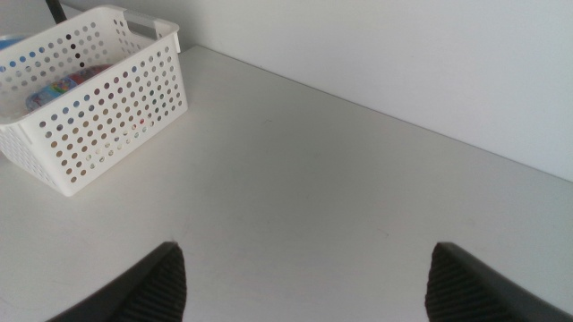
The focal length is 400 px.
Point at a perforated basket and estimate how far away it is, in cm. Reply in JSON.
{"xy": [68, 139], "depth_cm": 51.3}
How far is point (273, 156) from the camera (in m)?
0.605
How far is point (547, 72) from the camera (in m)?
0.471
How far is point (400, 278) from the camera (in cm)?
45.1
